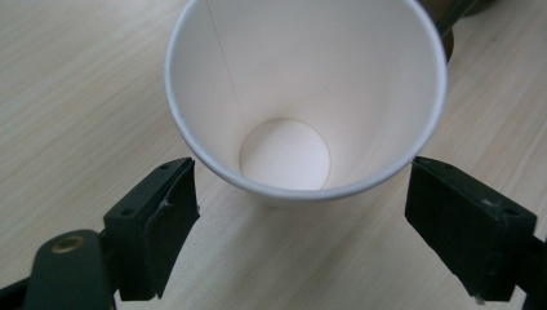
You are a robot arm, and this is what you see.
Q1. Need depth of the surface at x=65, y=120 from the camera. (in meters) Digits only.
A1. 0.191

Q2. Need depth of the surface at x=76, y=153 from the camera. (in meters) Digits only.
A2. 0.185

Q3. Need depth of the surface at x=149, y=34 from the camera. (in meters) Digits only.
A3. 0.218

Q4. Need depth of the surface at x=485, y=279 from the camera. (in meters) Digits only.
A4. 0.067

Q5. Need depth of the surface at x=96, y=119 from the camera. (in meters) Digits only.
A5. 0.193

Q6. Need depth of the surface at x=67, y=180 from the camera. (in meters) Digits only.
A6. 0.179

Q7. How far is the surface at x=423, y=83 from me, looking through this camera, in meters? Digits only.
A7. 0.094

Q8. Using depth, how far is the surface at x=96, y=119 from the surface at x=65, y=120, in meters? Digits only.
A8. 0.021

